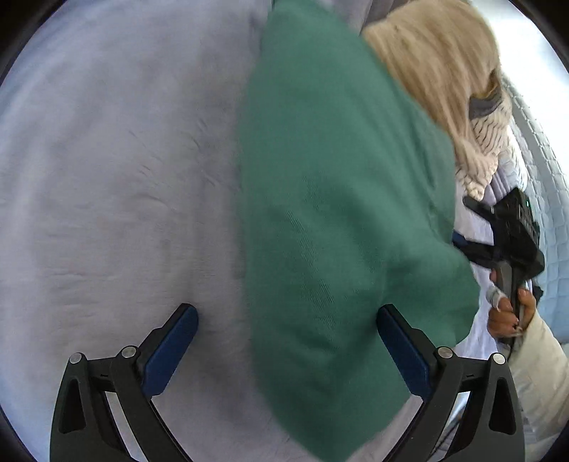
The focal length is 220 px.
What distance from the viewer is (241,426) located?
8.9 cm

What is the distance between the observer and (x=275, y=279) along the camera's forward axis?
4.24 inches

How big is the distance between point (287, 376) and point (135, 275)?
0.094 m

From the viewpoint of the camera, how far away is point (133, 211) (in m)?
0.089

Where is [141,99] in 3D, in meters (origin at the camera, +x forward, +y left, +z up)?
(0.090, 0.087, 0.087)

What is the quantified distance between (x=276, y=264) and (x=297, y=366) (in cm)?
5.7

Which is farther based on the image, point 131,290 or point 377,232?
point 377,232

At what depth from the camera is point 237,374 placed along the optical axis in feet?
0.321

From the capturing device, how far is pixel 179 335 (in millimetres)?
80

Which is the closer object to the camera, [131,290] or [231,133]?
[131,290]

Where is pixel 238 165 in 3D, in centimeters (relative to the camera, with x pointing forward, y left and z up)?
(11.7, 2.6, 4.4)

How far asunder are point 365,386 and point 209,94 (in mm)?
212

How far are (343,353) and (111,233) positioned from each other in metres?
0.137

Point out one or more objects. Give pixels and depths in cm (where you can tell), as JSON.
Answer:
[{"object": "striped cream garment", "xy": [437, 71]}, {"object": "folded green garment", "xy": [341, 220], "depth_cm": 11.1}, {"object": "lavender fleece bed cover", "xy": [107, 185], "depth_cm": 8.1}]

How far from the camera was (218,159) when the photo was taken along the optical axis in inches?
4.40

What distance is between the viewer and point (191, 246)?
0.100 m

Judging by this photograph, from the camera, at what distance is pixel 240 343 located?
102 mm
